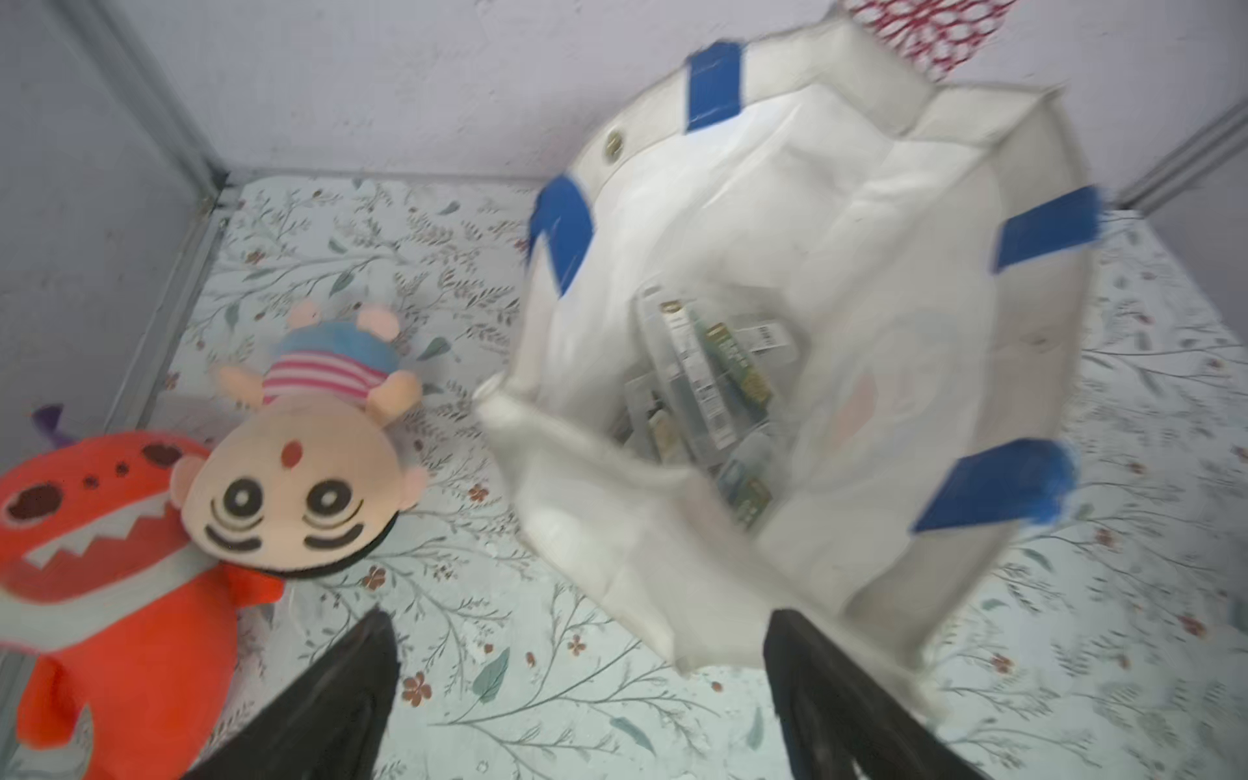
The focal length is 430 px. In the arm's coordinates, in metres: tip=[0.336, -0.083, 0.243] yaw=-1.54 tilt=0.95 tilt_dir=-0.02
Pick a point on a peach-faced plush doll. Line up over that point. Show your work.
Peach-faced plush doll: pixel (296, 496)
Where the gripper would land: (569, 629)
Gap right in the picture ≈ -0.153 m
Gap up in the picture ≈ 0.062 m
Picture right, in the arm's axes = (cos(yaw), sin(yaw)) = (cos(-1.54), sin(-1.54)) = (0.031, -1.000)
Picture up, in the arm's axes = (-sin(yaw), cos(yaw)) = (1.000, 0.031)
Move = gap right × picture right + gap up × picture up = -0.153 × (0.031, -1.000) + 0.062 × (1.000, 0.031) = (0.057, 0.155) m
Target = tip + move = (0.336, -0.083) + (0.057, 0.155) = (0.393, 0.072) m
Length of the move = √(0.057² + 0.155²) = 0.165 m
Already lined up (within 0.02 m)? 0.165 ≥ 0.02, so no
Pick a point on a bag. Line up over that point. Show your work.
Bag: pixel (851, 188)
Where the gripper would land: (569, 629)
Gap right in the picture ≈ 0.177 m
Gap up in the picture ≈ 0.242 m
Picture right, in the arm's axes = (cos(yaw), sin(yaw)) = (cos(-1.54), sin(-1.54)) = (0.031, -1.000)
Picture up, in the arm's axes = (-sin(yaw), cos(yaw)) = (1.000, 0.031)
Move = gap right × picture right + gap up × picture up = 0.177 × (0.031, -1.000) + 0.242 × (1.000, 0.031) = (0.247, -0.169) m
Target = tip + move = (0.336, -0.083) + (0.247, -0.169) = (0.583, -0.252) m
Length of the move = √(0.247² + (-0.169)²) = 0.299 m
Already lined up (within 0.02 m)? 0.299 ≥ 0.02, so no
